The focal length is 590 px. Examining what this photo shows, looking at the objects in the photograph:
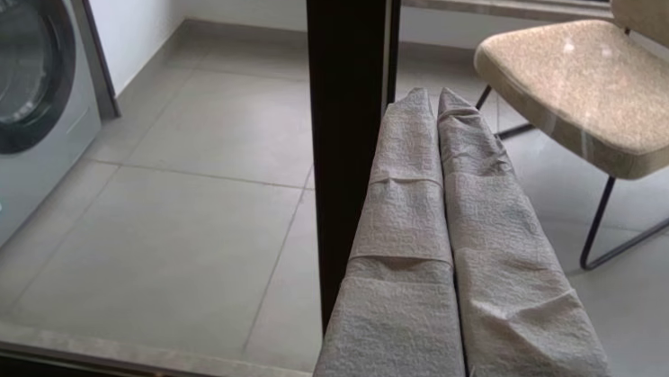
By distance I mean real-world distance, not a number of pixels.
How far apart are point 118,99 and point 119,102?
10mm

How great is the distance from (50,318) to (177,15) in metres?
1.15

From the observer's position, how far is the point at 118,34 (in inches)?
71.69

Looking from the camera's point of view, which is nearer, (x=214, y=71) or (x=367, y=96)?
(x=367, y=96)

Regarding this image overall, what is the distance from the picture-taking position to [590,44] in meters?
1.47

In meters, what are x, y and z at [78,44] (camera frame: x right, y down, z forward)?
(-0.688, -0.390, 1.630)

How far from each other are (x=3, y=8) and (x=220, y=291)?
2.673ft

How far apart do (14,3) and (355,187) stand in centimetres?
109.1

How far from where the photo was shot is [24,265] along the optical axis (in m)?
1.54

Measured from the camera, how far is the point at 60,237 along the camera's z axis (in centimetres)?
158.6

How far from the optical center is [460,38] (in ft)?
6.43

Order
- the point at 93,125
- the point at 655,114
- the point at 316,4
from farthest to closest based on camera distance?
1. the point at 93,125
2. the point at 655,114
3. the point at 316,4

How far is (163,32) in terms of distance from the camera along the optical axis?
2.05 m

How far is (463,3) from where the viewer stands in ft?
6.14

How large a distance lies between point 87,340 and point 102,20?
36.05 inches

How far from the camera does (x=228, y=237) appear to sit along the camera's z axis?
5.115 feet

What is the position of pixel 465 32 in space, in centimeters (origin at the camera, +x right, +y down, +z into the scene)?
(44.9, -52.6, 194.1)

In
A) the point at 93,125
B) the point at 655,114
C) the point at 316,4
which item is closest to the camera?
the point at 316,4

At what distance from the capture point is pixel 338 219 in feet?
2.58

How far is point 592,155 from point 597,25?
0.51 meters

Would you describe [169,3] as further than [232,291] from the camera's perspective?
Yes

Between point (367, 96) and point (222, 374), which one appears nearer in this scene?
point (367, 96)

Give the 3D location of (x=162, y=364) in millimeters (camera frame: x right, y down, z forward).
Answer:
(-352, 365, 1279)
